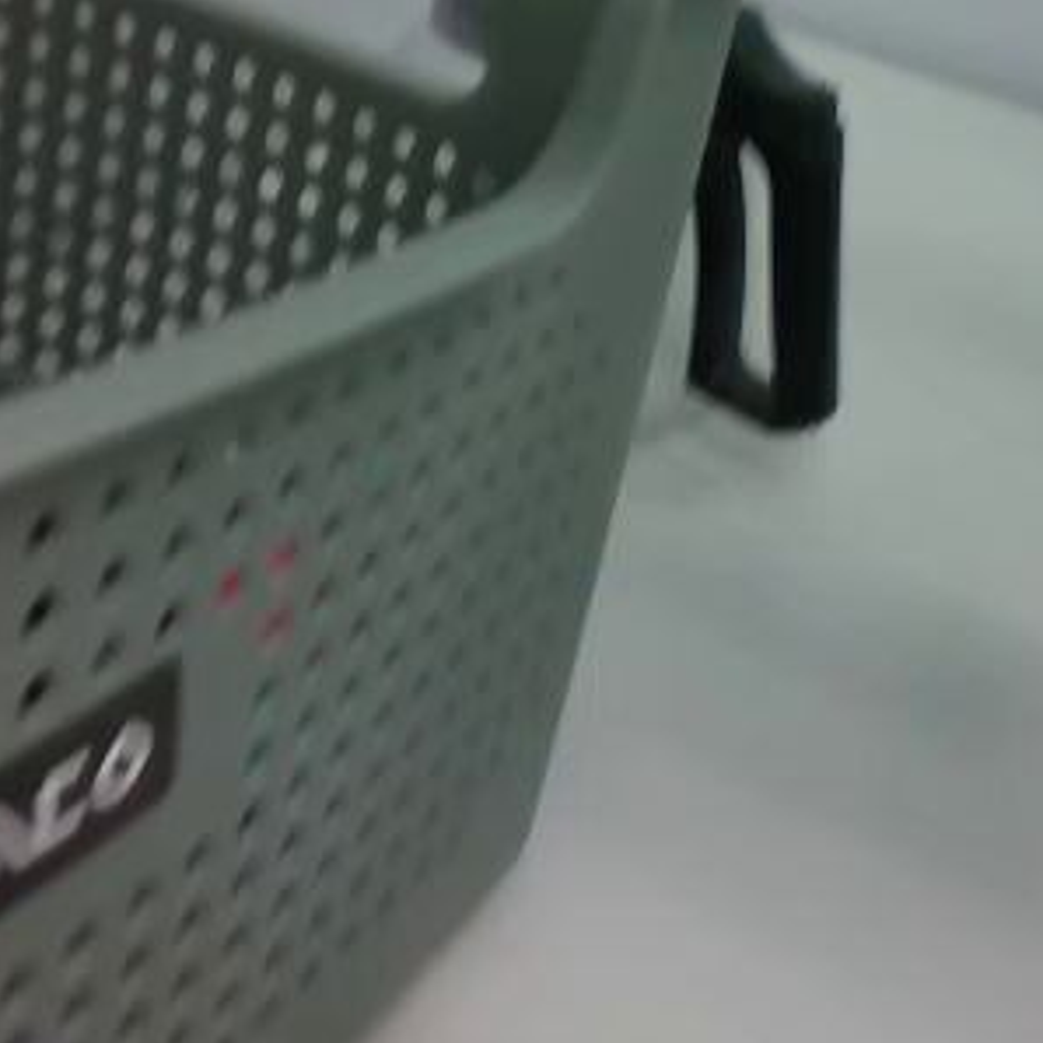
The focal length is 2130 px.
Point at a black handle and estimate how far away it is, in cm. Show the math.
Position in the image: (775, 253)
Edges: (762, 424), (770, 33)
Apparent span = √((770 - 762)² + (424 - 33)²) = 391 px
Real span ≈ 10.0 cm
Depth = focal length × real span / apparent span = 2130 × 10.0 / 391 = 54.5 cm
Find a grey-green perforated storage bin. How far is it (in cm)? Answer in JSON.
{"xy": [96, 481], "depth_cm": 22.3}
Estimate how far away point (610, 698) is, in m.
0.452
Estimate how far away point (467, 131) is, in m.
0.396
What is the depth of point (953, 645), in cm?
49.6
